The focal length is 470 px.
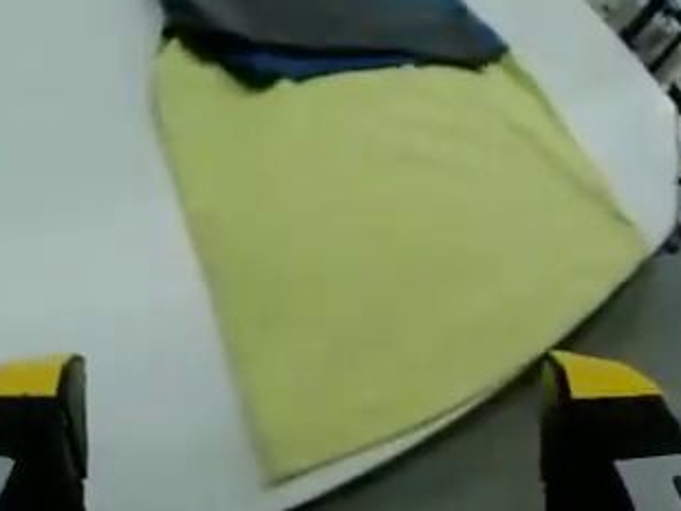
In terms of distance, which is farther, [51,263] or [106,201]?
[106,201]

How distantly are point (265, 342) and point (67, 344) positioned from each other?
0.083 metres

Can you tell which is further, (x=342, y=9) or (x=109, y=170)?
(x=342, y=9)

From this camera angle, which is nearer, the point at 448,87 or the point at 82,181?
the point at 82,181

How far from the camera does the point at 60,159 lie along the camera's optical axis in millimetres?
192

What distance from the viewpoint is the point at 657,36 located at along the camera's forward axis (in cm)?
163.6

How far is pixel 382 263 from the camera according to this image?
0.243 meters

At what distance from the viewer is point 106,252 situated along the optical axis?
0.608 feet

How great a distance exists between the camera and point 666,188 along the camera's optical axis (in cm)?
46.6

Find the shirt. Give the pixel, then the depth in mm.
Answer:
(391, 221), 260 mm

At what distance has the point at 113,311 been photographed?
0.176 metres

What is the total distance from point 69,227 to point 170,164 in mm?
62

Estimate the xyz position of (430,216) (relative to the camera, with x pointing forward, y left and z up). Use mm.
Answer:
(275, -54, 22)

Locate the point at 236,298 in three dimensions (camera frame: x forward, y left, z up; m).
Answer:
(0.202, 0.045, -0.020)

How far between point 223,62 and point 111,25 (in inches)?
3.16

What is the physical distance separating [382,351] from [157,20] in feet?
0.798

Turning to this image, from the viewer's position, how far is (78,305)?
0.556ft

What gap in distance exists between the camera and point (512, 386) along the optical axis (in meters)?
0.259
